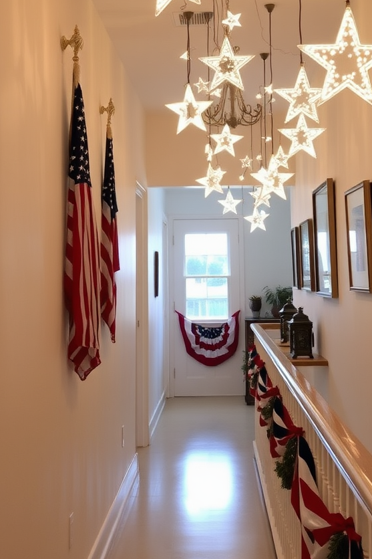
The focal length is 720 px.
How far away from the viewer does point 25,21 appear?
2578mm

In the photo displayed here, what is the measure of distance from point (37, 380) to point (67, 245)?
0.70m

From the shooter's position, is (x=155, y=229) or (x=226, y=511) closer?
(x=226, y=511)

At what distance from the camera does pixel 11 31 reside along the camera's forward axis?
241cm

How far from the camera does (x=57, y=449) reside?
3.11 m

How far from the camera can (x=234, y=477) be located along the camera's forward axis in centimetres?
566

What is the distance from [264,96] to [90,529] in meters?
3.43

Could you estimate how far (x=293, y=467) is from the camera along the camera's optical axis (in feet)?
8.67

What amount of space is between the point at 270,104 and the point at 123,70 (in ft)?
4.17

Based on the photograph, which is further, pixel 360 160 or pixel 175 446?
pixel 175 446

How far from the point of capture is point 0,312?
90.1 inches

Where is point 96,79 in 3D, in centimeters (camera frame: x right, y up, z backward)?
(-51, 114, -406)

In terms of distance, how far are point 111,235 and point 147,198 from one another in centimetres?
286

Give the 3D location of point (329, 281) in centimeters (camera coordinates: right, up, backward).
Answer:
(96, -1, -477)

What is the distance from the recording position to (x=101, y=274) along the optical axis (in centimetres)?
398

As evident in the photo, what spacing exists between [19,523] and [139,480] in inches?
130

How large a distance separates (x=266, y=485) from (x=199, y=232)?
5594 mm

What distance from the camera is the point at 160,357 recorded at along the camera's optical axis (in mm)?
8800

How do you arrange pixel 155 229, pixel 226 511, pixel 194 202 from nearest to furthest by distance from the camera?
pixel 226 511, pixel 155 229, pixel 194 202

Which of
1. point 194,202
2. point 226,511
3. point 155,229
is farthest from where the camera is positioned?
point 194,202

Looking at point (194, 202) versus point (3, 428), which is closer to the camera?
point (3, 428)

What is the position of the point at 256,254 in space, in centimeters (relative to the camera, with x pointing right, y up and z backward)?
(94, 34, -963)

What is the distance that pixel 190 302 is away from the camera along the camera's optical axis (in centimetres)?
975
